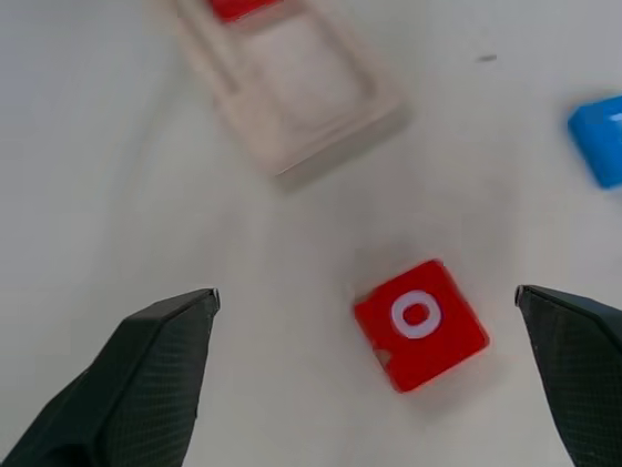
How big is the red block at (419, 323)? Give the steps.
Actual size ≈ 3.4 cm
Endpoints: (373, 350), (463, 299)
Apparent size = √((463 − 373)² + (350 − 299)²) = 103 px
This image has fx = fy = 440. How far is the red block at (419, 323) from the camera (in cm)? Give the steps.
Distance = focal length × actual size ÷ apparent size = 440 × 3.4 ÷ 103 = 14.5 cm
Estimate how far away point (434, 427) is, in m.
0.146
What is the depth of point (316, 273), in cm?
16.7
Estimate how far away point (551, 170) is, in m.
0.177
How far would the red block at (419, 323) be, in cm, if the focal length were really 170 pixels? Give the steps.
Distance = focal length × actual size ÷ apparent size = 170 × 3.4 ÷ 103 = 5.6 cm
